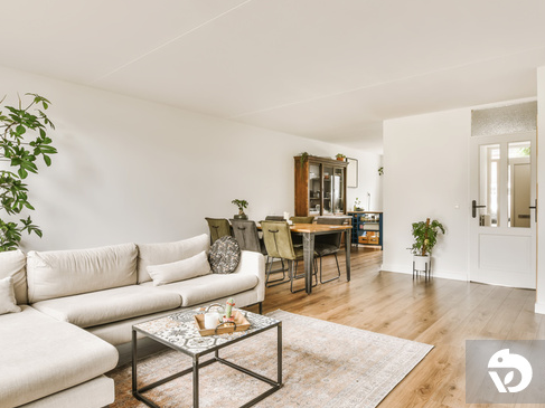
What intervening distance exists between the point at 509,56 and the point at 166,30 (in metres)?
3.09

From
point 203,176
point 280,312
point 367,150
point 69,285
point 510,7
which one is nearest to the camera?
point 510,7

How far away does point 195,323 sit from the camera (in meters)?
2.16

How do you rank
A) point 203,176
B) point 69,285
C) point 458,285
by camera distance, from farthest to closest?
point 203,176 → point 458,285 → point 69,285

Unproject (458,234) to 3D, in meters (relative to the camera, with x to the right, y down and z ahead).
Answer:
(2.78, 0.45, 4.95)

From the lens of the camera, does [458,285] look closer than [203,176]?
Yes

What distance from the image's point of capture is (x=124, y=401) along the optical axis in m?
2.05

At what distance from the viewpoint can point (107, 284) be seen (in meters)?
3.01

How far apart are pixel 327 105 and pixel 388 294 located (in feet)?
8.92

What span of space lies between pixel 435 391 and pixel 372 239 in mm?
6302

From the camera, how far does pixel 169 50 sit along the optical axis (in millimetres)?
3208

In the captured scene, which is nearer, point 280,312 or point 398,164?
point 280,312

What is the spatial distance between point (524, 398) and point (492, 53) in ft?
9.22

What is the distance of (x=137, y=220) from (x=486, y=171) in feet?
16.1

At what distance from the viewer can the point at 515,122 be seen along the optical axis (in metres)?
4.44

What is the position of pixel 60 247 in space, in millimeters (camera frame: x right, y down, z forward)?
(-2407, 502, 4023)

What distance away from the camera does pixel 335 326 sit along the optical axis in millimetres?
3141

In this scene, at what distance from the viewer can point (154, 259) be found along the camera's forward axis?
335cm

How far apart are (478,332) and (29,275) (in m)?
3.72

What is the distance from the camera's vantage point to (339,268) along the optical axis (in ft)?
19.1

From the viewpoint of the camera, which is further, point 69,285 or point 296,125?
point 296,125

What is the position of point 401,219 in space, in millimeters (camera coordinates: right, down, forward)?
(2142, 263, 5554)

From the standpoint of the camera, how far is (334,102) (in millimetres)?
4707
